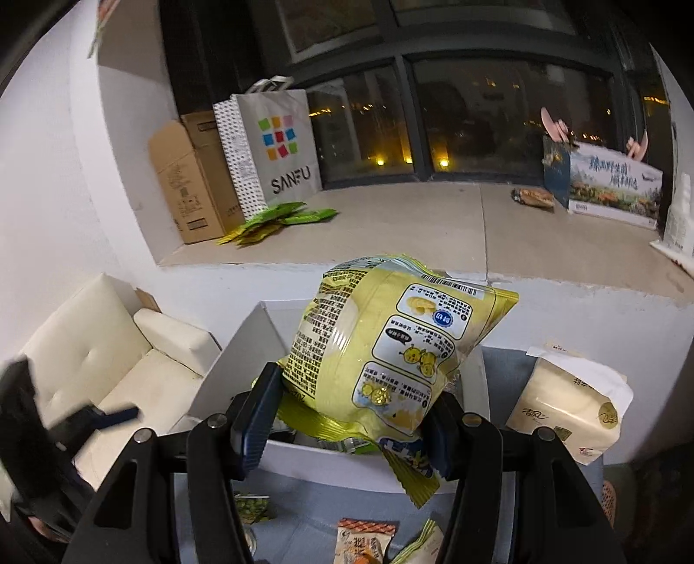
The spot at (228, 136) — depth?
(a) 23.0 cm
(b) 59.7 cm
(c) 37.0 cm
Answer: (b) 59.7 cm
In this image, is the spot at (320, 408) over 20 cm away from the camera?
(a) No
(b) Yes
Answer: (a) No
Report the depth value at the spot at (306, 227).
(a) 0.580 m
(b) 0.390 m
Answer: (a) 0.580 m
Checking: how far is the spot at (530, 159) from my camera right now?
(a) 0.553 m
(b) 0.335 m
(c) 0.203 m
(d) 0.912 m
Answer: (a) 0.553 m
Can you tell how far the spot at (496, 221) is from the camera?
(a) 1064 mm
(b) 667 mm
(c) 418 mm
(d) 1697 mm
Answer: (c) 418 mm
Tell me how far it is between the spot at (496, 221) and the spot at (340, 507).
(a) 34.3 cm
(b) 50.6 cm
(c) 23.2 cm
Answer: (b) 50.6 cm
